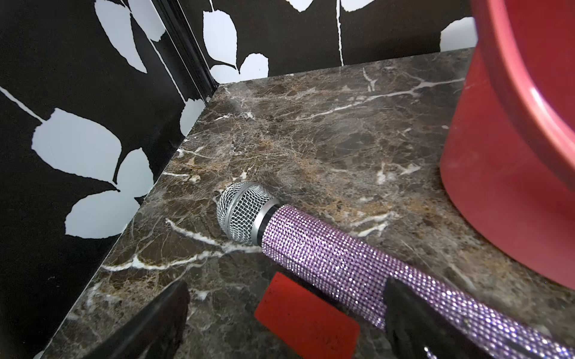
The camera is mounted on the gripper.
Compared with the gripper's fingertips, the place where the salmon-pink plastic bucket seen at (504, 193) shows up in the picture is higher.
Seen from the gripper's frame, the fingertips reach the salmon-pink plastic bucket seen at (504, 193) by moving 13 cm to the right, 3 cm up and 4 cm forward.
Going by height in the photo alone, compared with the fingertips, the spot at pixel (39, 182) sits higher.
